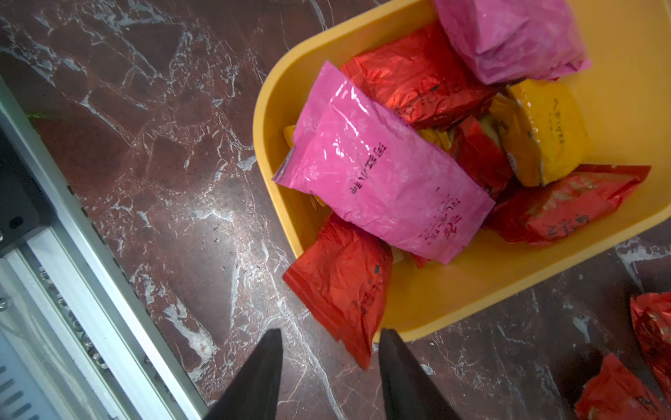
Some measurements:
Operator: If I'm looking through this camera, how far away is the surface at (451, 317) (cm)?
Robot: 13.3 centimeters, roughly.
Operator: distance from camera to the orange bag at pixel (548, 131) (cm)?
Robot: It's 13.6 centimeters away.
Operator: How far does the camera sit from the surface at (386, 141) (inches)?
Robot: Estimated at 4.3 inches.
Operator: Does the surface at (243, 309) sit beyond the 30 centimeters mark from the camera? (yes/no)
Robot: no
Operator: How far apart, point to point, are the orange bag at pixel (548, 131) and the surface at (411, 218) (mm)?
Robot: About 94 millimeters, straight-line.
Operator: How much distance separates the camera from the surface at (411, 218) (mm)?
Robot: That's 129 millimeters.
